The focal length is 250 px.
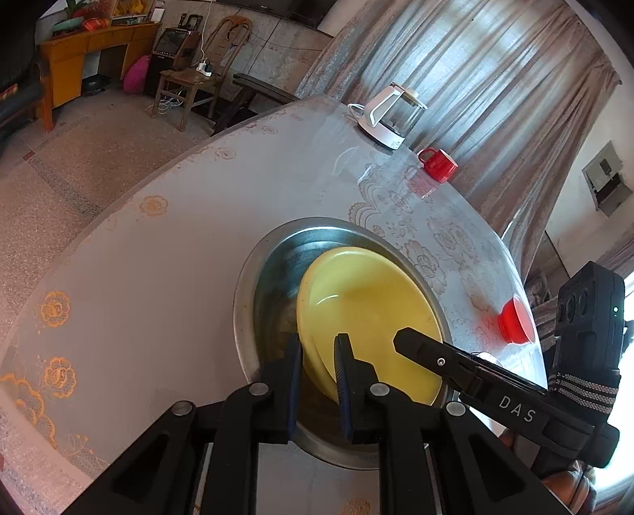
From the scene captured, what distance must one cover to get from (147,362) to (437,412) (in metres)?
0.15

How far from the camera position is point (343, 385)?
80 millimetres

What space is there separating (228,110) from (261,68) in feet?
1.56

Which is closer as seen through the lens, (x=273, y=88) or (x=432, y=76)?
(x=432, y=76)

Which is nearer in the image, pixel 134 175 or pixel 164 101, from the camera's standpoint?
pixel 134 175

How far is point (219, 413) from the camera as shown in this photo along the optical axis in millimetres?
65

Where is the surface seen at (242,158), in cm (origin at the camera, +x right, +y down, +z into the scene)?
(-9.0, -12.1, 27.7)

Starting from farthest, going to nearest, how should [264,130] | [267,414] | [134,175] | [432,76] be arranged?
[432,76], [134,175], [264,130], [267,414]

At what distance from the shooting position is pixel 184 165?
0.742 feet

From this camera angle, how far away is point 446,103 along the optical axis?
4.498ft

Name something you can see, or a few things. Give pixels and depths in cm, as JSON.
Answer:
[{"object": "white kettle", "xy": [389, 112], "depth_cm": 54.1}, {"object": "steel basin", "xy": [245, 299], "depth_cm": 11.9}, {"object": "small red cup", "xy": [515, 321], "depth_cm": 34.6}, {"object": "red mug", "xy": [438, 165], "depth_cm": 67.1}, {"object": "yellow plate", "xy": [370, 299], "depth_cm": 18.4}]

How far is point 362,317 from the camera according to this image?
0.18 m

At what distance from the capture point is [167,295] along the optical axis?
0.15 metres

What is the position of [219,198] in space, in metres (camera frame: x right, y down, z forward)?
(-0.093, -0.058, 0.223)

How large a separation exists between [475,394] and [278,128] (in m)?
0.42

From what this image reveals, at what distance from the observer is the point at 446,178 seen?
0.70 metres

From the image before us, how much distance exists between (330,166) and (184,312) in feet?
1.01

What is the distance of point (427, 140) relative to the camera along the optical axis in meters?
1.62
